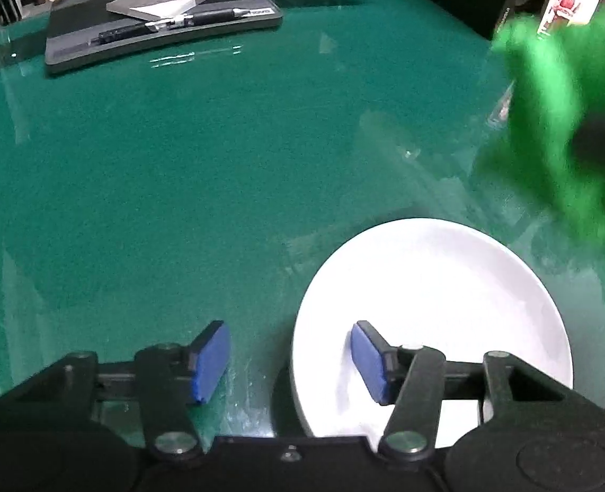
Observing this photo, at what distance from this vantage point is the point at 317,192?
22.8 cm

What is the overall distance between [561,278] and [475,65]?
10.02 inches

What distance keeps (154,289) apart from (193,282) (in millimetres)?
20

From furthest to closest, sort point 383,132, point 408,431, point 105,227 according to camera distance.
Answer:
point 383,132, point 105,227, point 408,431

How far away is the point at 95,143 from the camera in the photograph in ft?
0.74

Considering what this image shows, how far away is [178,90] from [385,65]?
0.18 m

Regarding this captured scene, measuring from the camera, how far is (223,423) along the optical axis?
0.15m

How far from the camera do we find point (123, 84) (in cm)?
26.3

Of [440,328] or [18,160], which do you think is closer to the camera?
[440,328]

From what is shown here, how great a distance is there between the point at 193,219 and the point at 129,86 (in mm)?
141

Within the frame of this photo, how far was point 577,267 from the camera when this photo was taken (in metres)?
0.23

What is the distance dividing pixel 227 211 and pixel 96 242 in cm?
7.4

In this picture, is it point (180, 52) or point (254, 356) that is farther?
point (180, 52)

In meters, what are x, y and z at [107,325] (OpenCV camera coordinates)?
(-0.091, 0.038, 0.167)

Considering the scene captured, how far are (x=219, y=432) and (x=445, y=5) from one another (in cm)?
54.6

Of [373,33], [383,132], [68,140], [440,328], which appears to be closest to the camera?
[440,328]

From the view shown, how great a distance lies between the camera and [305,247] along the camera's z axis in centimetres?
20.7

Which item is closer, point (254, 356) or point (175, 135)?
point (254, 356)

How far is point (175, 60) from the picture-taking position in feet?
0.94

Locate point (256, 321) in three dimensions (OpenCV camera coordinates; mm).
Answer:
(-21, 35, 181)

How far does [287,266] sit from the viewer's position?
19.9 cm

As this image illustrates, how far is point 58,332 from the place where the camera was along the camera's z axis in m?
0.16

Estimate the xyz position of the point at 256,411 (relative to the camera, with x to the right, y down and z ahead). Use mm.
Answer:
(-19, 71, 158)
